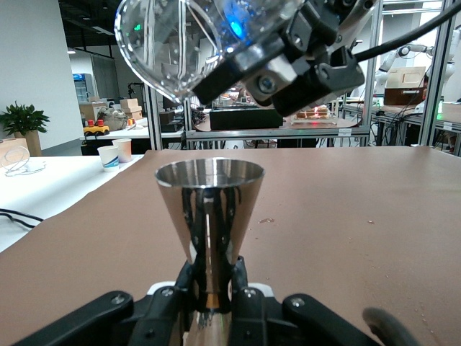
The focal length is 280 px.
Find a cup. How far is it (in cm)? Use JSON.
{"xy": [108, 153], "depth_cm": 98.7}
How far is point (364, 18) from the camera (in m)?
0.223
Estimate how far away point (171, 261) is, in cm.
44.2
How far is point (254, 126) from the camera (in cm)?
182.9
